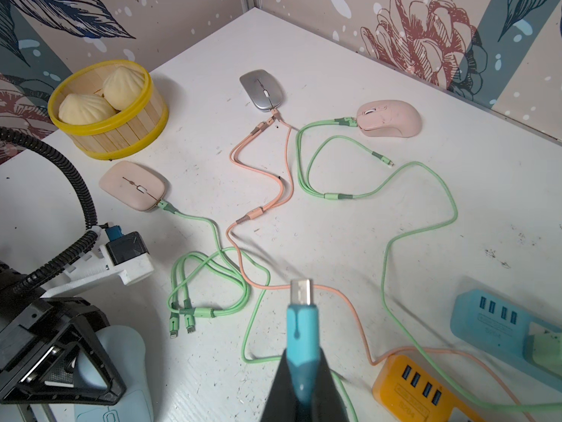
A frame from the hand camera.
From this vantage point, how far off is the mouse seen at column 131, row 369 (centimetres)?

Measured from the camera, the mouse seen at column 131, row 369 is 26.6 centimetres away.

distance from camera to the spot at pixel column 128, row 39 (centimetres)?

The distance from the camera to the spot at pixel column 128, row 39 is 57.6 centimetres.

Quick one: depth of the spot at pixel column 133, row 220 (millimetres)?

Seen from the camera, the spot at pixel column 133, row 220 lies at a depth of 402 millimetres.

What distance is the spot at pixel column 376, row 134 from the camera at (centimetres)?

From the viewpoint of this photo, the spot at pixel column 376, row 134 is 42.1 centimetres away.

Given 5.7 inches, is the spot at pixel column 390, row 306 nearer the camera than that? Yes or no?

No

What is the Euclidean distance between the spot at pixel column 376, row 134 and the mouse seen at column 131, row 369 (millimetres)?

The distance of the spot at pixel column 376, row 134 from the mouse seen at column 131, row 369 is about 438 millimetres.

